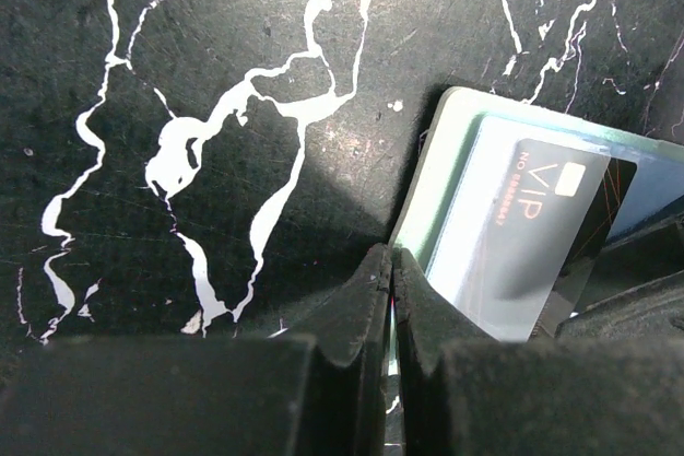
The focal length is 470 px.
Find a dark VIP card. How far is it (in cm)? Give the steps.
Location: (565, 183)
Edge pixels: (508, 326), (579, 150)
Apparent size = sqrt((579 - 508)^2 + (326 - 150)^2) = 190 px
True size: about 6.8 cm
Distance from the camera = focal length * true size / apparent size = 470 * 6.8 / 190 = 16.8 cm
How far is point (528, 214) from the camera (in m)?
0.16
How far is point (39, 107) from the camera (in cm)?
9.6
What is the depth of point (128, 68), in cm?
9.9
